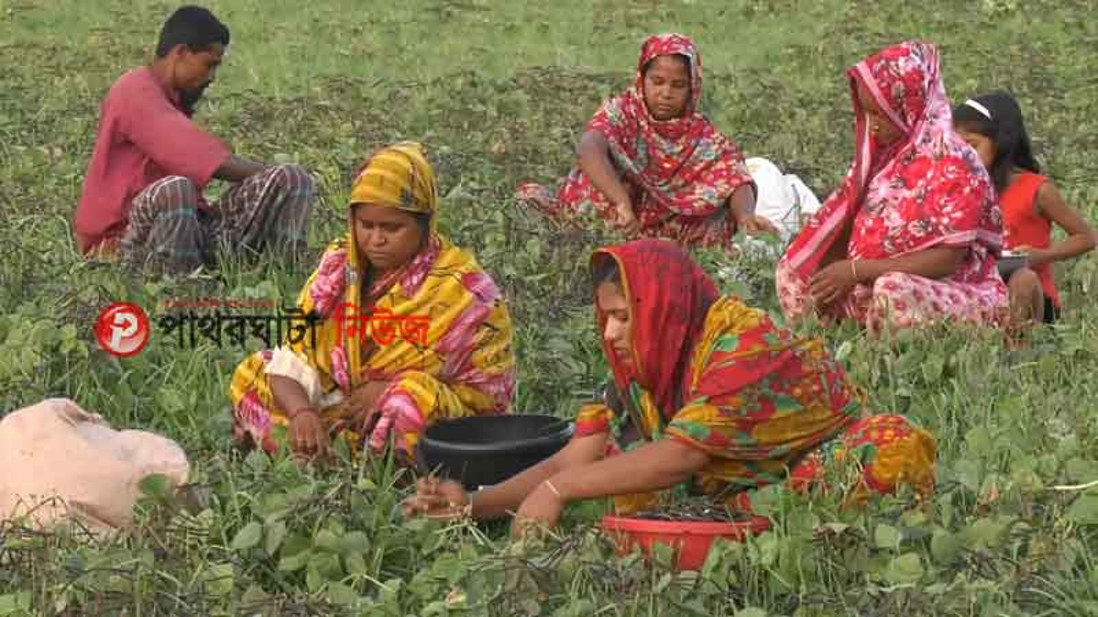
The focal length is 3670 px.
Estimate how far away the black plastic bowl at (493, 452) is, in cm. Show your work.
Endpoints: (414, 455), (569, 440)
Physical span: about 38.0 cm
Span in pixels = sqrt((569 - 414)^2 + (455 - 440)^2) = 156 px
Depth = focal length * physical span / span in pixels = 3670 * 38.0 / 156 = 894.0 cm
